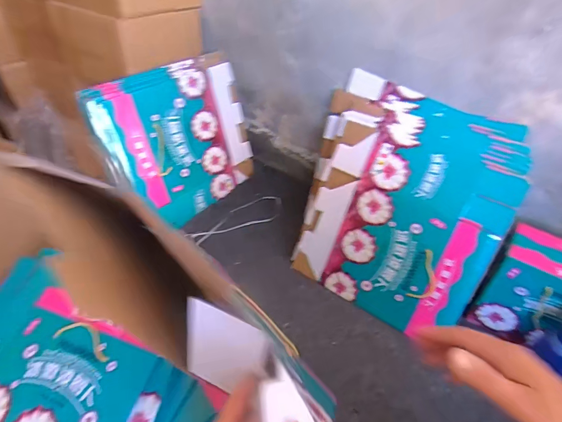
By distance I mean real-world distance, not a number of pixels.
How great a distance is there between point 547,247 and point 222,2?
1.12 meters

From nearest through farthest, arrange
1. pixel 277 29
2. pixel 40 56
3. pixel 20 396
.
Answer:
1. pixel 20 396
2. pixel 277 29
3. pixel 40 56

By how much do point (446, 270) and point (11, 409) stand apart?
96.3 cm

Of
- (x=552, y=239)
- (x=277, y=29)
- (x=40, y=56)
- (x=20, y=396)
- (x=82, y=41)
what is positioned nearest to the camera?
(x=20, y=396)

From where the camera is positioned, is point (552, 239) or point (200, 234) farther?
point (200, 234)

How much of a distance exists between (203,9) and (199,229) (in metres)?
0.71

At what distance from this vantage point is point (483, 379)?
0.28m

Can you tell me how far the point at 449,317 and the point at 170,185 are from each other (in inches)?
34.32

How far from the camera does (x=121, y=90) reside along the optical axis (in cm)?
95.2

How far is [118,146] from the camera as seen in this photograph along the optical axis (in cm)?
100.3

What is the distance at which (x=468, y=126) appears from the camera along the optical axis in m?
0.90

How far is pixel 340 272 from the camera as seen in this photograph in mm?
1035

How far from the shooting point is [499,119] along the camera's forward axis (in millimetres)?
887

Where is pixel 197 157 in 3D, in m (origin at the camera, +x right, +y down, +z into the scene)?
(-0.272, -0.176, 1.177)

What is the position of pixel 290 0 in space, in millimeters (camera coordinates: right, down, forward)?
(26, -557, 949)

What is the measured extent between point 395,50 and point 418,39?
0.193 ft

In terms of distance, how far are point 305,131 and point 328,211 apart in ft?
1.12

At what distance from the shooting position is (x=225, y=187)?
1289mm

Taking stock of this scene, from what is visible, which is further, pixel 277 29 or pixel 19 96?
pixel 19 96

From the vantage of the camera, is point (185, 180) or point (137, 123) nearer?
point (137, 123)

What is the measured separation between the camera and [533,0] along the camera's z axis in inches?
29.03

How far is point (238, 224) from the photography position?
131.1 centimetres

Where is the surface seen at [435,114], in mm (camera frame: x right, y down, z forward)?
(396, -248, 920)
